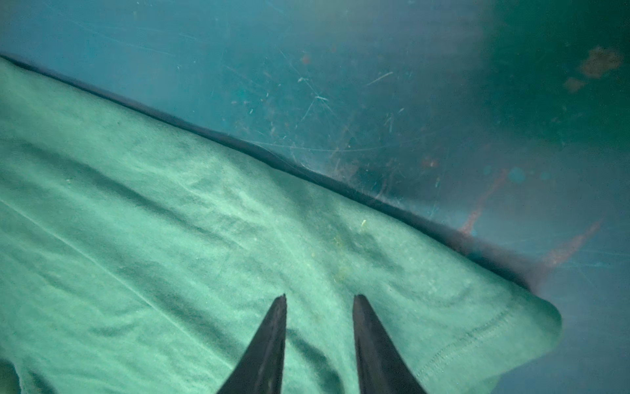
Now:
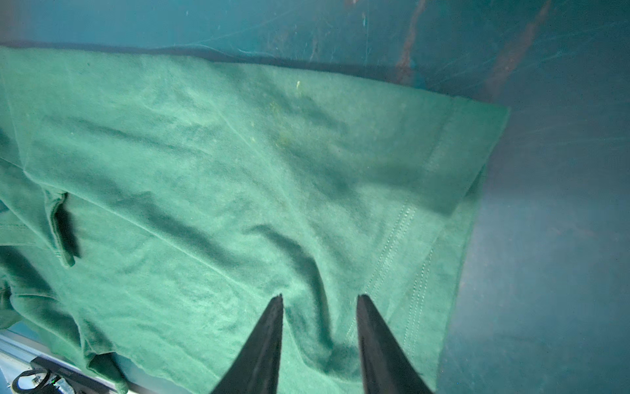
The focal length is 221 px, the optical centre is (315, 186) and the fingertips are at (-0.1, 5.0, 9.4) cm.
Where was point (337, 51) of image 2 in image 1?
[404, 199]
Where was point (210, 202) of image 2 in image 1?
[234, 294]
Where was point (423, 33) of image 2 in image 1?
[489, 212]
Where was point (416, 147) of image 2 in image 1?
[470, 317]
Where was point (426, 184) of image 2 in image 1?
[471, 347]
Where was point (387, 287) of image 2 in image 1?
out of view
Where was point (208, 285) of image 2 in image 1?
[209, 369]
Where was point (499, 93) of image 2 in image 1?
[545, 280]
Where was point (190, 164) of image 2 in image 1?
[219, 252]
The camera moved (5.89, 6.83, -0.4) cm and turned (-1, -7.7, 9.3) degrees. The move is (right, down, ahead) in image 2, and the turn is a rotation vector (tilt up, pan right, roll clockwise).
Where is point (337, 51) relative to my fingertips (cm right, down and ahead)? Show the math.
Match in image 1: (404, 199)
Lens distortion: small
With the camera's turn undone = (404, 199) rotated by (1, 7.7, -9.3) degrees = (441, 178)
Parallax in y = 178 - 51 = 127 px
Pixels from centre = 178 - 186 = -8 px
Depth = (focal length × move down - pixels from centre × move ahead) / parallax = (221 × 6.83 - (-8) × (-0.4)) / 127 = (1509.43 - 3.2) / 127 = 1506.23 / 127 = 11.9 cm
Right of the camera ≈ 1.2 cm
Down from the camera ≈ -6.8 cm
Offset = (right, down, depth) - fingertips = (1.2, -6.8, 11.9) - (-0.1, 5.0, 9.4) = (1.3, -11.8, 2.5) cm
Is that point where the fingertips would close? no
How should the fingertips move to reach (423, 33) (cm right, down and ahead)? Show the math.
Match in image 1: (489, 212)
Lens distortion: small, but non-square pixels can throw off triangulation
Depth ≈ 11.5 cm
Right of the camera ≈ 5.7 cm
Down from the camera ≈ -7.4 cm
Offset = (right, down, depth) - fingertips = (5.7, -7.4, 11.5) - (-0.1, 5.0, 9.4) = (5.8, -12.4, 2.1) cm
Is that point where the fingertips would close? no
